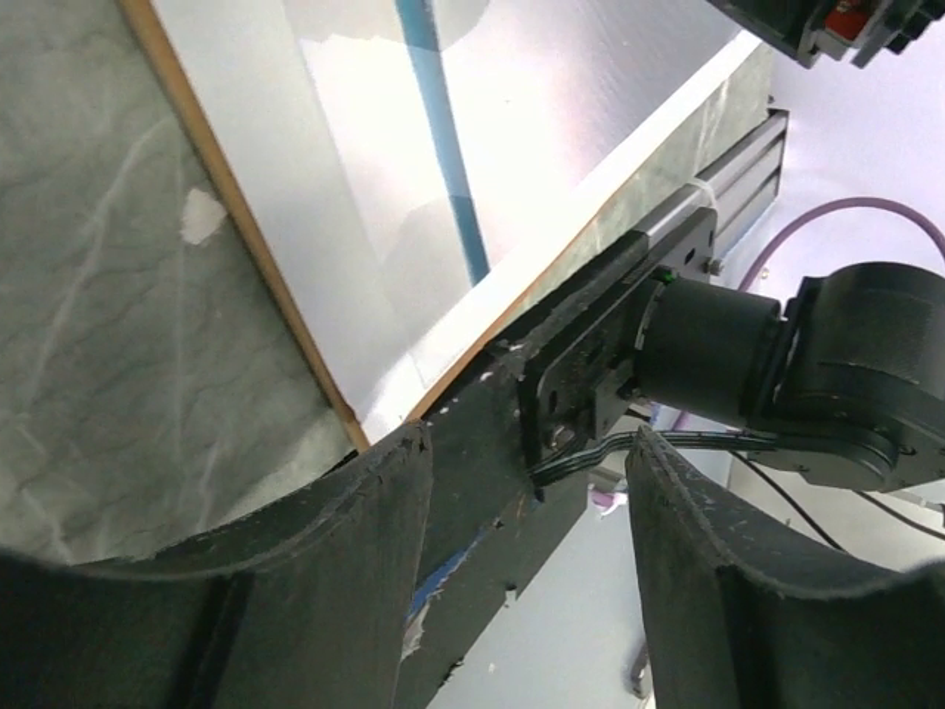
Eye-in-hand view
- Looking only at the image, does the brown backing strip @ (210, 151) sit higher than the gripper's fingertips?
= yes
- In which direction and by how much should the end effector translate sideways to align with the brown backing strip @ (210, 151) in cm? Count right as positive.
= -5.6
